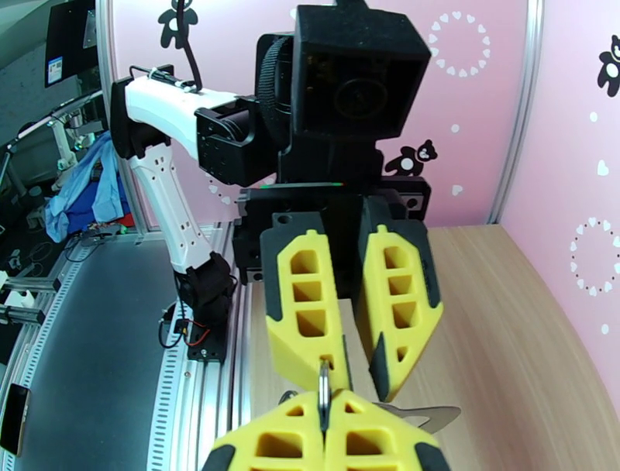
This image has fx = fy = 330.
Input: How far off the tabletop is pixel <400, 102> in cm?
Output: Its height is 45.1 cm.
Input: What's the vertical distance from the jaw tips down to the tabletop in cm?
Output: The drop is 38.1 cm.
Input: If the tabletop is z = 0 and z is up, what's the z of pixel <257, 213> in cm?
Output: Its height is 39.5 cm.
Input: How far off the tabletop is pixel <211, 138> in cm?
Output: It's 39.1 cm up.
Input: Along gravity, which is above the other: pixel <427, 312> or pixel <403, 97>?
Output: Pixel <403, 97> is higher.
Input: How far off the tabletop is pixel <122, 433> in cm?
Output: Its height is 0.0 cm.
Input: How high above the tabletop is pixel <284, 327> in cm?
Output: It's 38.6 cm up.
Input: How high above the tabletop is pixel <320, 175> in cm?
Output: It's 40.5 cm up.
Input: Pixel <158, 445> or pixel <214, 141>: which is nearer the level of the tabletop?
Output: It's pixel <158, 445>.
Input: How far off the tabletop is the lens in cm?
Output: The camera is at 47.5 cm.
